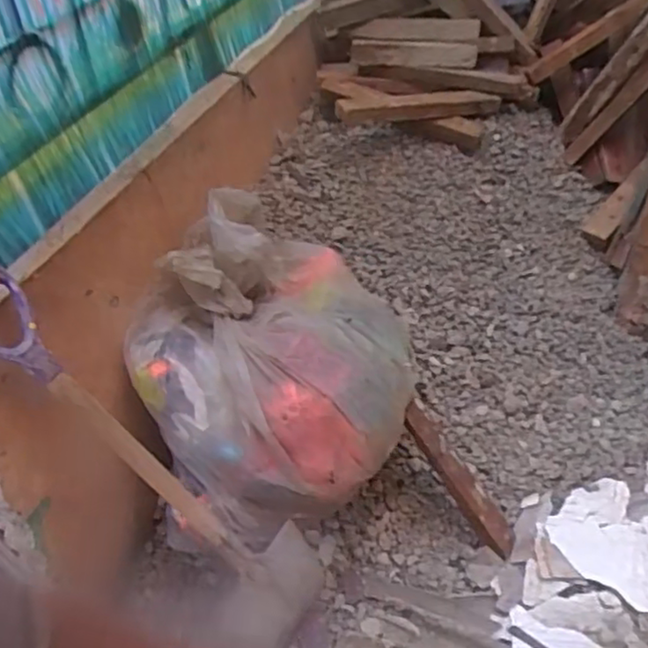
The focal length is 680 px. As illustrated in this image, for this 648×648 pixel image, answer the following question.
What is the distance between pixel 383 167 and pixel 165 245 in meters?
0.68

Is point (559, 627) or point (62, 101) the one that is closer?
point (62, 101)

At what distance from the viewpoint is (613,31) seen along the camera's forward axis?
187.1cm

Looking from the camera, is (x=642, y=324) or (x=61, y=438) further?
(x=642, y=324)

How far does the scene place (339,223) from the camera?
1.70m

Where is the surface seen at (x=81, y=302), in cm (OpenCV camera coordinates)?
(-41.1, -3.7, 115.3)

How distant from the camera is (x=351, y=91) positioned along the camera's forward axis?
1807 millimetres

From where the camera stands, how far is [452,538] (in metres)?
1.48

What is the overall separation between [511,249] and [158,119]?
3.125 feet

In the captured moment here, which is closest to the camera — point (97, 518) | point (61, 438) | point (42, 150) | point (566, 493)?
point (42, 150)

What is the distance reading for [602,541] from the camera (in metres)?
1.44

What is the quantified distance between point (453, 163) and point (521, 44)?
15.98 inches

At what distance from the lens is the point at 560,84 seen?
6.750 feet

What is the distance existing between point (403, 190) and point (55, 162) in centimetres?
90.6

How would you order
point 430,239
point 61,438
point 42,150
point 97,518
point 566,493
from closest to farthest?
point 42,150 < point 61,438 < point 97,518 < point 566,493 < point 430,239

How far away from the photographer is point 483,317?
1689 millimetres

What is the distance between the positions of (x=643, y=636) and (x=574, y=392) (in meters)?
0.56

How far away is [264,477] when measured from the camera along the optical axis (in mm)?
1196

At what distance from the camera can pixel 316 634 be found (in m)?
1.38

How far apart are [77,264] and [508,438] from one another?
1.02m

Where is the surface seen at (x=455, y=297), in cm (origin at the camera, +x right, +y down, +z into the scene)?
(32.4, -6.6, 167.5)

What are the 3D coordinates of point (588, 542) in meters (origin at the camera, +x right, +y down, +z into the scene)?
(0.557, 0.461, 1.434)
